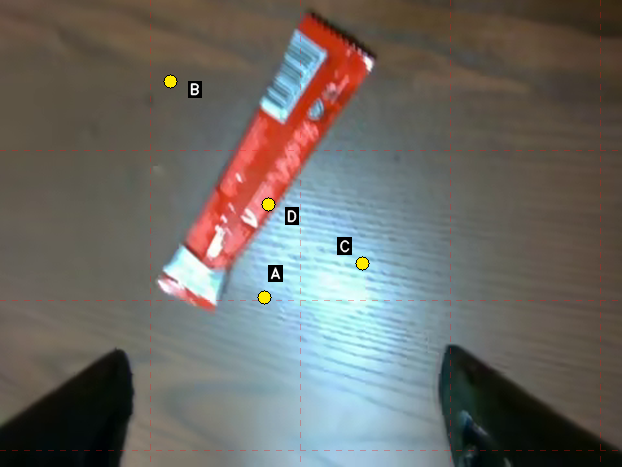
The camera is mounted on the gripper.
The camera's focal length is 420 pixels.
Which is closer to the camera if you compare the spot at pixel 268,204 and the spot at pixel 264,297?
The spot at pixel 268,204.
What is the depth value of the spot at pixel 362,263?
20.8 centimetres.
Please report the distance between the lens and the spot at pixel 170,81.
19.1 centimetres.
